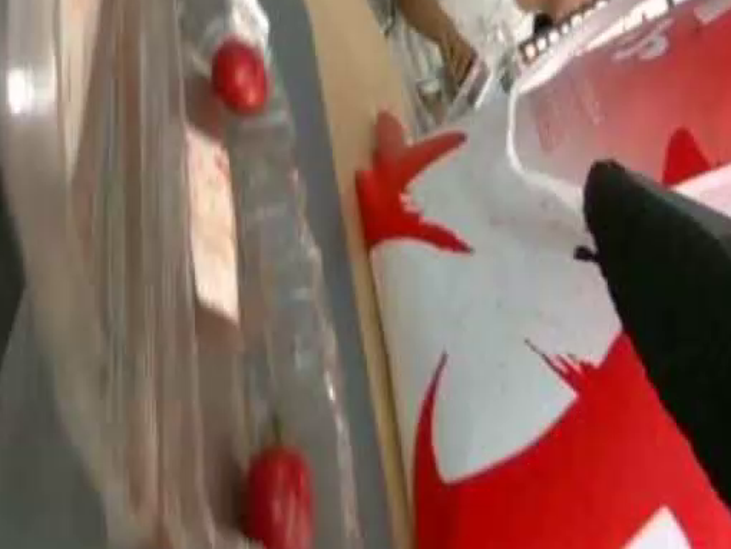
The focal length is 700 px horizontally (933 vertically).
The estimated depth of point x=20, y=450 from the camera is 15 cm.
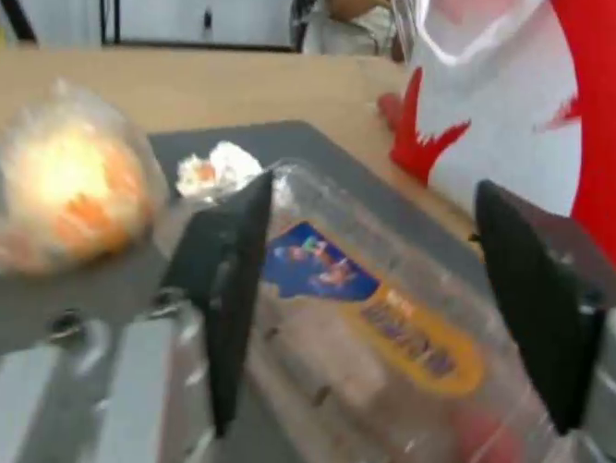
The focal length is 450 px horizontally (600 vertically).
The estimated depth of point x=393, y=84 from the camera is 73 cm.
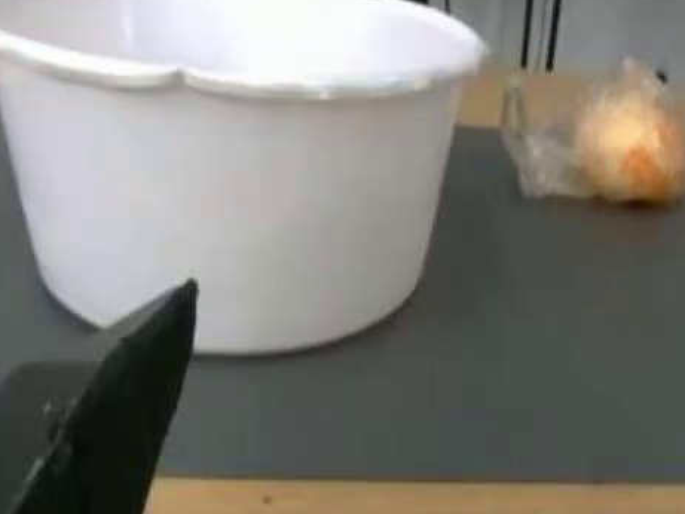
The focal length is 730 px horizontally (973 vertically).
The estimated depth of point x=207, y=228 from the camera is 28 cm.
